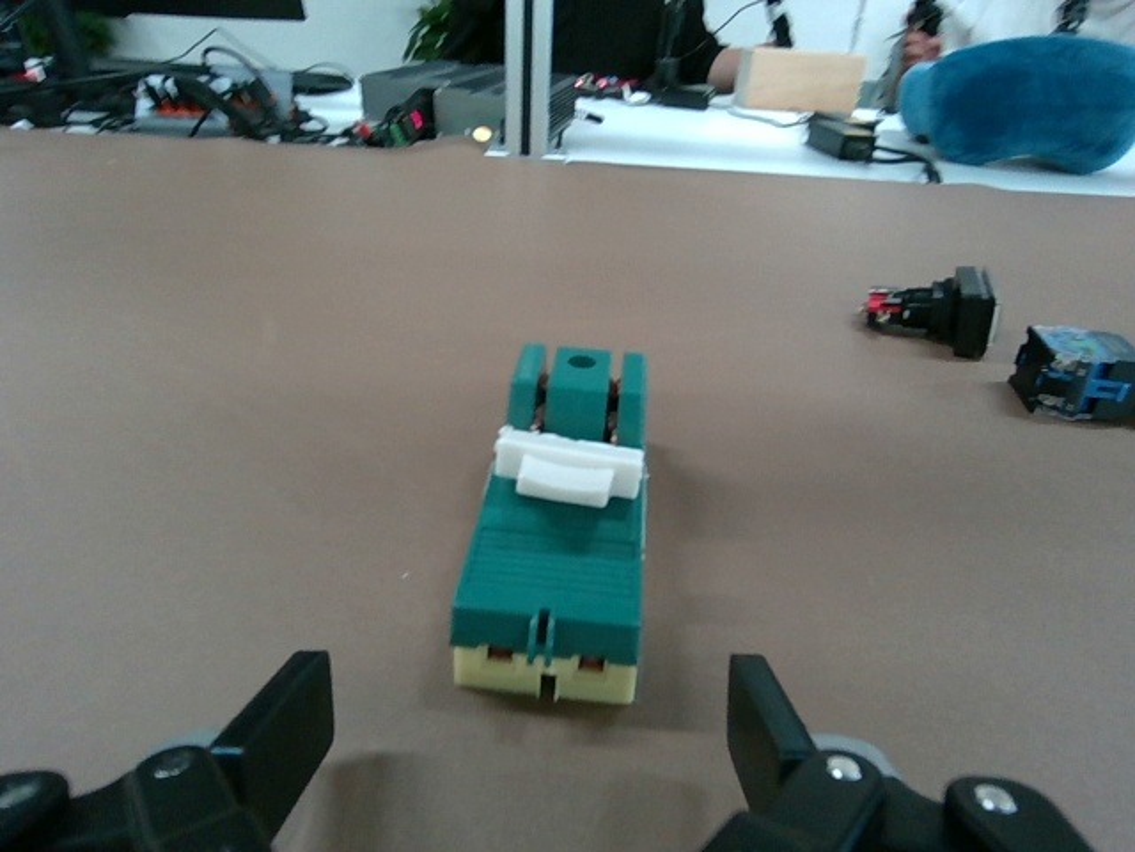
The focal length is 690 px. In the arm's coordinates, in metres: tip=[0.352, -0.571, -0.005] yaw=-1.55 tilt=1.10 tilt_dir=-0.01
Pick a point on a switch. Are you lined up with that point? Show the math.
Switch: pixel (552, 535)
Going straight down, the gripper lands at: (530, 693)
Gap right in the image ≈ 0.003 m
Gap up in the image ≈ 0.024 m
Image right, in the arm's axes = (cos(yaw), sin(yaw)) = (cos(-1.55), sin(-1.55)) = (0.021, -1.000)
Image up, in the arm's axes = (-sin(yaw), cos(yaw)) = (1.000, 0.021)
Move = gap right × image right + gap up × image up = 0.003 × (0.021, -1.000) + 0.024 × (1.000, 0.021) = (0.024, -0.002) m
New position = tip + move = (0.352, -0.571) + (0.024, -0.002) = (0.376, -0.573) m
Distance to move = √(0.024² + (-0.002)²) = 0.024 m
Lined up (within 0.02 m)? 0.024 ≥ 0.02, so no
